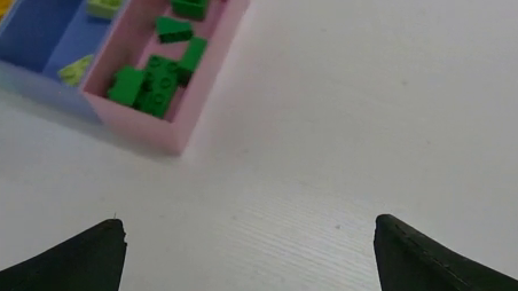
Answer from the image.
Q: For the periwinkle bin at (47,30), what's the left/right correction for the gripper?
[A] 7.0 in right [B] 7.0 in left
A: B
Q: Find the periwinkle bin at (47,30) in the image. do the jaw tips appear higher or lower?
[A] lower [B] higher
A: A
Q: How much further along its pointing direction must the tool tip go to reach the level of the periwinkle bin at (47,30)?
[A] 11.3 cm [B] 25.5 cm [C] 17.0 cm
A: B
